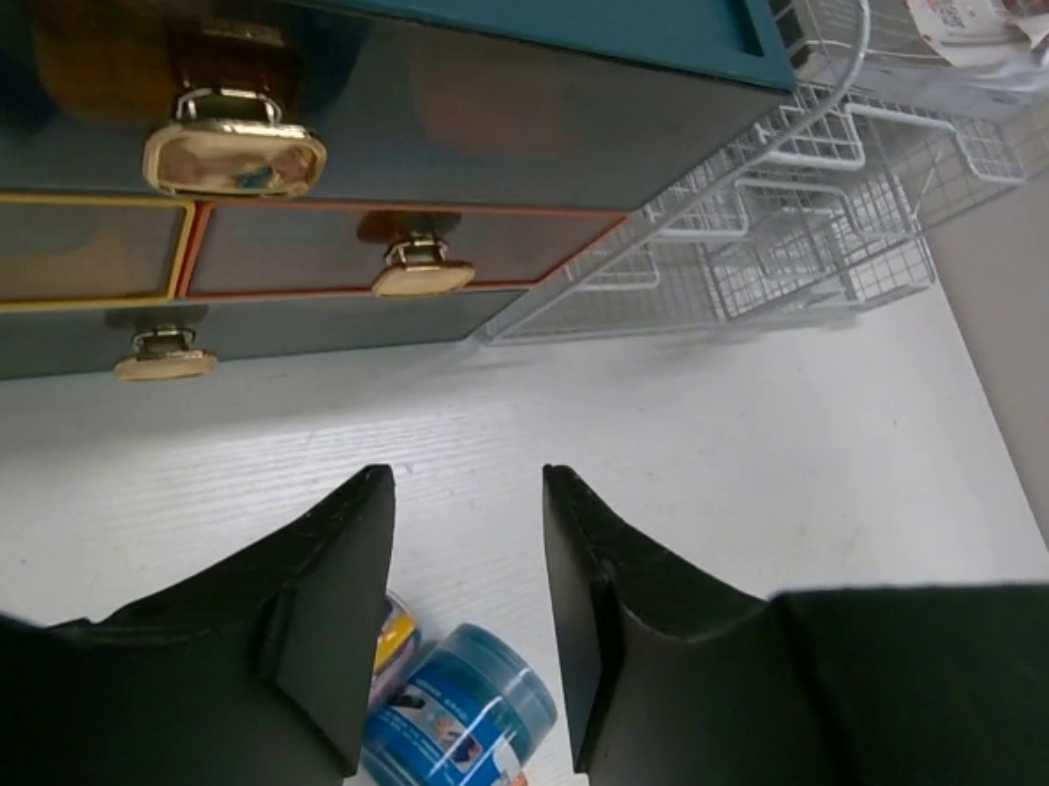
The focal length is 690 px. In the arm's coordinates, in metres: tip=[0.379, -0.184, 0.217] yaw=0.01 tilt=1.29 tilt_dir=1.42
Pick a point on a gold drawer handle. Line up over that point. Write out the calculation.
Gold drawer handle: at (228, 145)
Where the gripper would land: (266, 578)
Error right in the image ~ -0.057 m
Error up in the image ~ 0.067 m
Image right, in the arm's axes = (cos(yaw), sin(yaw)) = (cos(0.01), sin(0.01)) = (1.000, 0.010)
Image up, in the arm's axes = (-sin(yaw), cos(yaw)) = (-0.010, 1.000)
Move = error right * image right + error up * image up = -0.057 * (1.000, 0.010) + 0.067 * (-0.010, 1.000) = (-0.058, 0.066) m
New position = tip + move = (0.379, -0.184) + (-0.058, 0.066) = (0.321, -0.118) m
Length of the move = sqrt((-0.058)**2 + 0.066**2) = 0.088 m
Lined up to begin with (within 0.02 m)? 0.088 >= 0.02, so no
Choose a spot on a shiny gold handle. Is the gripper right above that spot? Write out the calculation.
Shiny gold handle: at (164, 356)
Where the gripper would land: (266, 578)
Error right in the image ~ -0.059 m
Error up in the image ~ 0.077 m
Image right, in the arm's axes = (cos(yaw), sin(yaw)) = (cos(0.01), sin(0.01)) = (1.000, 0.010)
Image up, in the arm's axes = (-sin(yaw), cos(yaw)) = (-0.010, 1.000)
Move = error right * image right + error up * image up = -0.059 * (1.000, 0.010) + 0.077 * (-0.010, 1.000) = (-0.060, 0.076) m
New position = tip + move = (0.379, -0.184) + (-0.060, 0.076) = (0.319, -0.108) m
Length of the move = sqrt((-0.060)**2 + 0.076**2) = 0.097 m
Lined up (within 0.02 m)? 0.097 >= 0.02, so no
